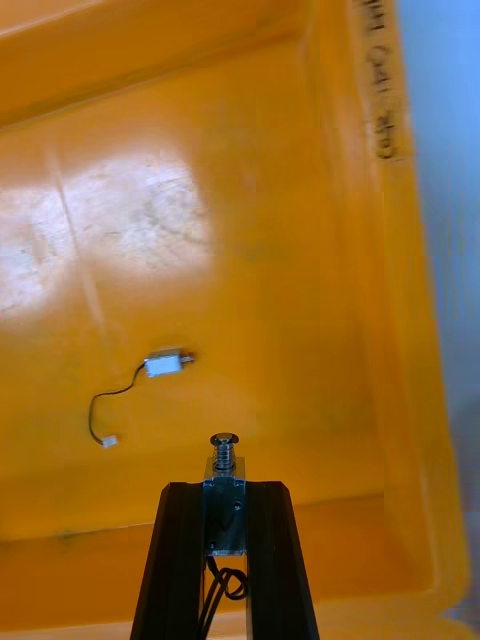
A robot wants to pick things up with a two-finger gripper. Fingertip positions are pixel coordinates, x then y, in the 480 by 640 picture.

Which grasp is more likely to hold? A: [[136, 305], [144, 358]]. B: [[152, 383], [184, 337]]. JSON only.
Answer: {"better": "B", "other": "finger_hits_object"}

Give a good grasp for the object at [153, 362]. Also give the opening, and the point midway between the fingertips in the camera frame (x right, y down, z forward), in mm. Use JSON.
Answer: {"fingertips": [[163, 333], [177, 384]], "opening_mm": 33, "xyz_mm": [-36, 30, 239]}

